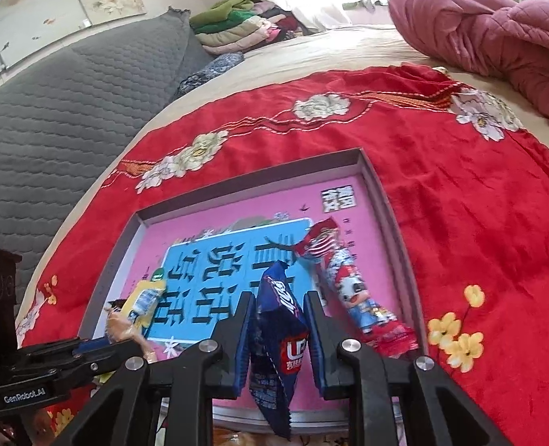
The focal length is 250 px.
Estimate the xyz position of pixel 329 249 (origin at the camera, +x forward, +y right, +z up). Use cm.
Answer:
(16.3, 3.7, -1.7)

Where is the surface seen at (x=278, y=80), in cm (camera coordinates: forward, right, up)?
(57.8, 0.7, 38.1)

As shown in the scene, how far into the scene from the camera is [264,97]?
47.8cm

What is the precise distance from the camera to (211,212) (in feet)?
0.92

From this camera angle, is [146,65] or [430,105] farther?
[146,65]

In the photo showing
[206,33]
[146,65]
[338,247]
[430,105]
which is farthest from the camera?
[206,33]

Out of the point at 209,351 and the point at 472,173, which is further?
the point at 472,173

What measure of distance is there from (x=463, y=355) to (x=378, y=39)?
106.7 centimetres

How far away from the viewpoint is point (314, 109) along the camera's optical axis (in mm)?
361

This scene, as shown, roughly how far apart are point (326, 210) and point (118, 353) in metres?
0.21

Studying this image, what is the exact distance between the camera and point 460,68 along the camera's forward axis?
1.234 ft

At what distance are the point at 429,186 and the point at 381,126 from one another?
131 millimetres

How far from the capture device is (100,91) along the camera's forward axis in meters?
0.68

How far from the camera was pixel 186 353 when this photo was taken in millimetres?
70

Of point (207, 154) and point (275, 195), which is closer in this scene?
point (275, 195)

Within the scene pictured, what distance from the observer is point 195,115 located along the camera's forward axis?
552 millimetres

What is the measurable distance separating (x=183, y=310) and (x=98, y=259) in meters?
0.21

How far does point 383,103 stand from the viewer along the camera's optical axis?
0.31 meters

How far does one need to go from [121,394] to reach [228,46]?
1880 millimetres

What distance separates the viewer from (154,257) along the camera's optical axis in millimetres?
263

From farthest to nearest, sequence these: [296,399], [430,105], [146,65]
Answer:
[146,65] > [430,105] > [296,399]

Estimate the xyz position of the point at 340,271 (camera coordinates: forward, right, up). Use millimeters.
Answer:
(144, 40, -29)

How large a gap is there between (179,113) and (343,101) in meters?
0.56
